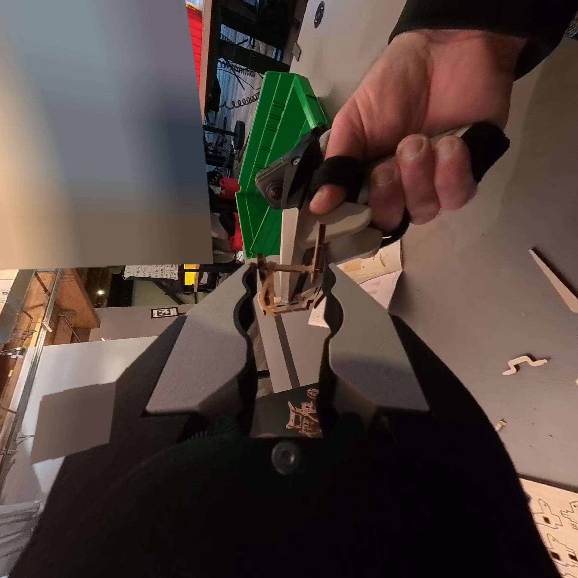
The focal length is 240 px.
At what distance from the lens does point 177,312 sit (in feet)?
10.093

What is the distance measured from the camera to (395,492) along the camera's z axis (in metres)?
0.044

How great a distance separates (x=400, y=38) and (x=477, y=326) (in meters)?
0.229

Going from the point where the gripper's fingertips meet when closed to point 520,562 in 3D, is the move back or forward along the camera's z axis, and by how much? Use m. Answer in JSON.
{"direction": "back", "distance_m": 0.112}

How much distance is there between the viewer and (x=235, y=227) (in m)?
2.900

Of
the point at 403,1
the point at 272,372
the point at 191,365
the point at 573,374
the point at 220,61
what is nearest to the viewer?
the point at 191,365

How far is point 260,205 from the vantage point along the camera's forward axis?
649mm

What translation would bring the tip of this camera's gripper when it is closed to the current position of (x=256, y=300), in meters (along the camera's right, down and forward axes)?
(-0.112, 0.055, 0.675)

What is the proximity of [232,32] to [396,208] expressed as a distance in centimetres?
432.0

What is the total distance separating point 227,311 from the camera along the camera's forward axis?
0.309ft

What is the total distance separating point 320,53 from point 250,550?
0.633m

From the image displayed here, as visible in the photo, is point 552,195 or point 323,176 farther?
point 552,195

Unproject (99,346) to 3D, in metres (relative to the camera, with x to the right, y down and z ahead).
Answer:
(-3.281, 1.003, 4.198)

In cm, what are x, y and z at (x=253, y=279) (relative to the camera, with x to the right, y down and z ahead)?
(-1.8, -0.5, 12.6)

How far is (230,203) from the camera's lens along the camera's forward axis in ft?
11.461

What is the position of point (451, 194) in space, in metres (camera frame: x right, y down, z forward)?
(0.101, -0.059, 0.150)

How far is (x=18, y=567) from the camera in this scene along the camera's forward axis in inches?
1.56

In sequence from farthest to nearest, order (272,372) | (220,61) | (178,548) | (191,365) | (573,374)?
(220,61)
(272,372)
(573,374)
(191,365)
(178,548)

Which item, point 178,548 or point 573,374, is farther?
point 573,374

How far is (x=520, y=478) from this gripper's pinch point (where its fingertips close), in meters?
0.256

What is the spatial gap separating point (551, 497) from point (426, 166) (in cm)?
25.5

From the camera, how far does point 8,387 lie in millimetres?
3289

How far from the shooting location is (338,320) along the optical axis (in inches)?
3.70

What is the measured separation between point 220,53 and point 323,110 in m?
1.366

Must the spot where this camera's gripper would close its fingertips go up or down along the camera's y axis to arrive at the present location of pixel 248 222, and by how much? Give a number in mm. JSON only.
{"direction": "up", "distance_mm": 153}

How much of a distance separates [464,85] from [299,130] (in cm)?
43.7

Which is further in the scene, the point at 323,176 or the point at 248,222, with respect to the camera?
the point at 248,222
